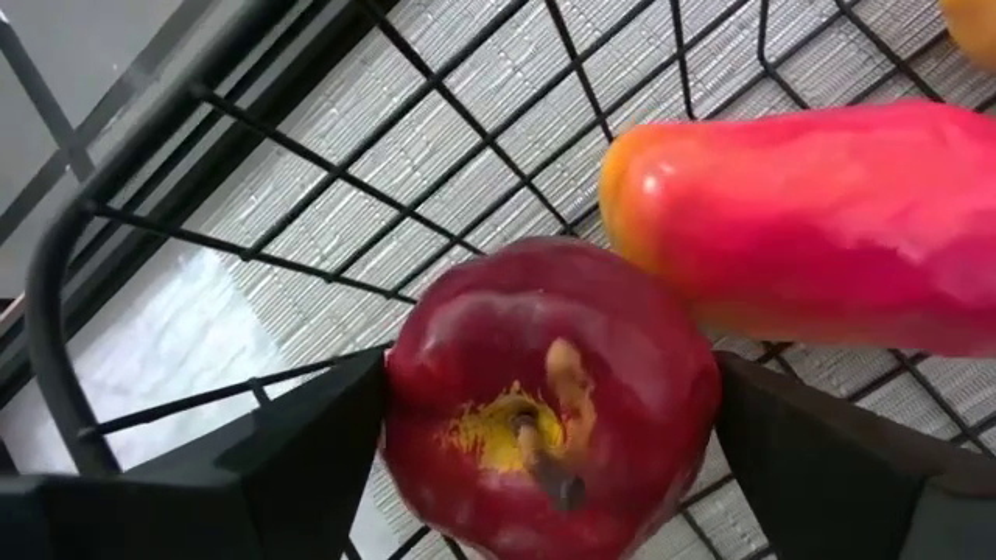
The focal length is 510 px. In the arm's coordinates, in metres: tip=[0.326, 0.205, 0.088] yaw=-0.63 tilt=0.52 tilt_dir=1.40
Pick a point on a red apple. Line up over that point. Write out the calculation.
Red apple: at (543, 406)
Spot straight below the gripper: (549, 372)
Offset right in the picture ≈ 0.004 m
Offset up in the picture ≈ -0.003 m
Picture right, in the arm's axes = (cos(yaw), sin(yaw)) = (cos(-0.63), sin(-0.63)) = (0.808, -0.589)
Picture up, in the arm's axes = (-sin(yaw), cos(yaw)) = (0.589, 0.808)
Move = offset right × picture right + offset up × picture up = 0.004 × (0.808, -0.589) + (-0.003) × (0.589, 0.808) = (0.001, -0.005) m
New position = tip + move = (0.326, 0.205) + (0.001, -0.005) = (0.327, 0.200) m
Length of the move = √(0.001² + (-0.005)²) = 0.005 m
Lined up before the move (within 0.02 m)? 0.005 < 0.02, so yes
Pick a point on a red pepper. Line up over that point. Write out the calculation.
Red pepper: at (824, 218)
Spot straight below the gripper: (549, 372)
Offset right in the picture ≈ 0.058 m
Offset up in the picture ≈ 0.032 m
Picture right, in the arm's axes = (cos(yaw), sin(yaw)) = (cos(-0.63), sin(-0.63)) = (0.808, -0.589)
Picture up, in the arm's axes = (-sin(yaw), cos(yaw)) = (0.589, 0.808)
Move = offset right × picture right + offset up × picture up = 0.058 × (0.808, -0.589) + 0.032 × (0.589, 0.808) = (0.066, -0.008) m
New position = tip + move = (0.326, 0.205) + (0.066, -0.008) = (0.392, 0.197) m
Length of the move = √(0.066² + (-0.008)²) = 0.066 m
Lined up before the move (within 0.02 m)? 0.066 ≥ 0.02, so no
